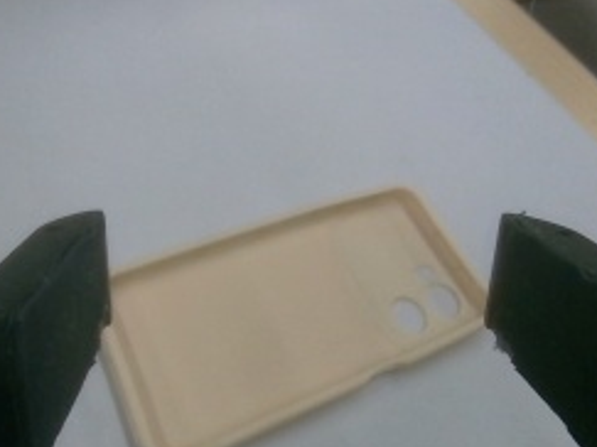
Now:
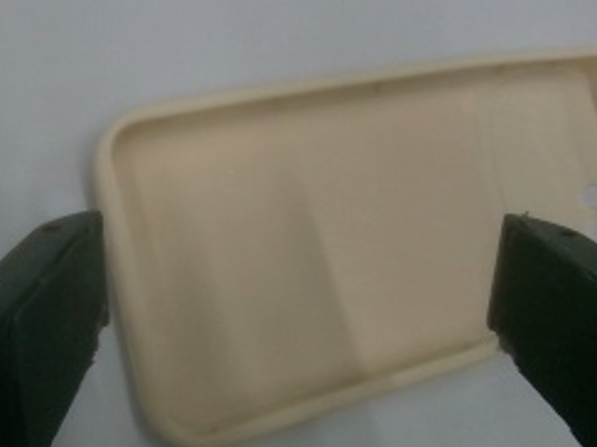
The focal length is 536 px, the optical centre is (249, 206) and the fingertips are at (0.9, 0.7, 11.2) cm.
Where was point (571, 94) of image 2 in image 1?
[391, 214]
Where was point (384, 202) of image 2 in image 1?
[284, 296]
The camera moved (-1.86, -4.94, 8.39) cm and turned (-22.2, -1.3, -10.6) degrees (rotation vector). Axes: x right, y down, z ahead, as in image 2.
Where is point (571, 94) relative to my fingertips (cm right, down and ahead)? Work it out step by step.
Same point in image 1: (391, 214)
Lens distortion: small
Corrected for the turn = (391, 214) rotated by (22.2, 1.3, 10.6) degrees = (430, 28)
Shift in x = 430 − 571 = -141 px
Pixels from centre = 430 − 249 = 181 px
Depth = (focal length × move right − pixels from centre × move ahead) / shift = (536 × (-1.86) − 181 × 8.39) / (-141) = (-996.96 − 1518.59) / (-141) = -2515.55 / (-141) = 17.8 cm
Right of the camera = (x − centre x) × depth / focal length = (571 − 249) × 17.8 / 536 = 10.7 cm
Down from the camera = (y − centre y) × depth / focal length = (94 − 206) × 17.8 / 536 = -3.7 cm
Offset = (right, down, depth) − fingertips = (10.7, -3.7, 17.8) − (0.9, 0.7, 11.2) = (9.8, -4.4, 6.6) cm
Would closing now pinch that exact spot? no
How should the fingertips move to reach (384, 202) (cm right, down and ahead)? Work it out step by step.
Same point in image 1: (284, 296)
Lens distortion: small
Corrected for the turn = (284, 296) rotated by (22.2, 1.3, 10.6) degrees = (299, 93)
Shift in y = 93 − 202 = -109 px
Pixels from centre = 93 − 206 = -113 px
Depth = (focal length × move down − pixels from centre × move ahead) / shift = (536 × (-4.94) − (-113) × 8.39) / (-109) = (-2647.84 − (-948.07)) / (-109) = -1699.77 / (-109) = 15.6 cm
Right of the camera = (x − centre x) × depth / focal length = (384 − 249) × 15.6 / 536 = 3.9 cm
Down from the camera = (y − centre y) × depth / focal length = (202 − 206) × 15.6 / 536 = -0.1 cm
Offset = (right, down, depth) − fingertips = (3.9, -0.1, 15.6) − (0.9, 0.7, 11.2) = (3.0, -0.8, 4.4) cm
Would closing now pinch that exact spot? no
